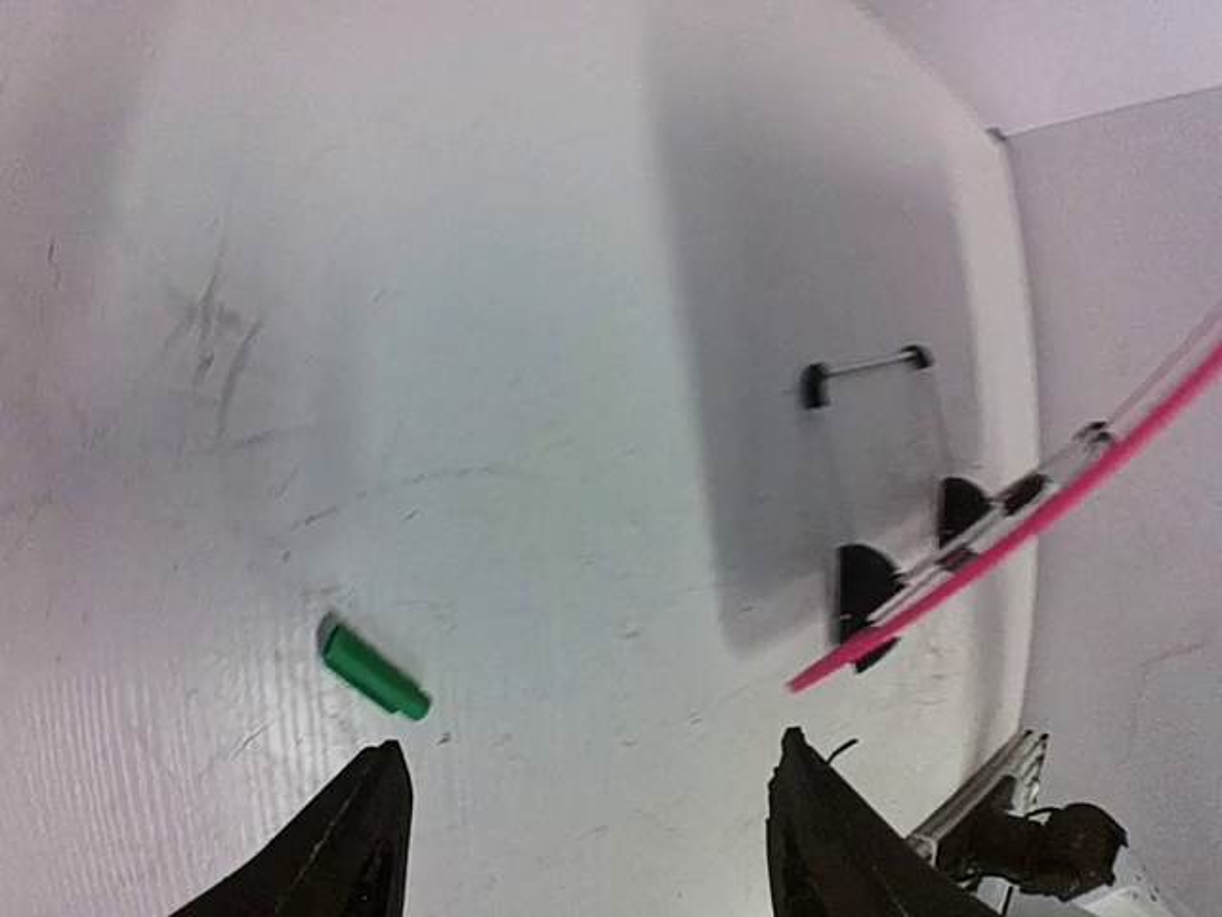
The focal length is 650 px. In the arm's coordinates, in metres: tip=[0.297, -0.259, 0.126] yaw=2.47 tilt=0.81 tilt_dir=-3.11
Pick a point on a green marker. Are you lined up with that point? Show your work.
Green marker: at (350, 658)
Going straight down, the gripper lands at: (347, 622)
Gap right in the image ~ -0.001 m
Gap up in the image ~ -0.011 m
Image right, in the arm's axes = (cos(yaw), sin(yaw)) = (cos(2.47), sin(2.47)) = (-0.783, 0.622)
Image up, in the arm's axes = (-sin(yaw), cos(yaw)) = (-0.622, -0.783)
Move = gap right * image right + gap up * image up = -0.001 * (-0.783, 0.622) + (-0.011) * (-0.622, -0.783) = (0.008, 0.008) m
New position = tip + move = (0.297, -0.259) + (0.008, 0.008) = (0.305, -0.251) m
Distance to move = sqrt(0.008**2 + 0.008**2) = 0.011 m
Lined up (within 0.02 m)? 0.011 < 0.02, so yes
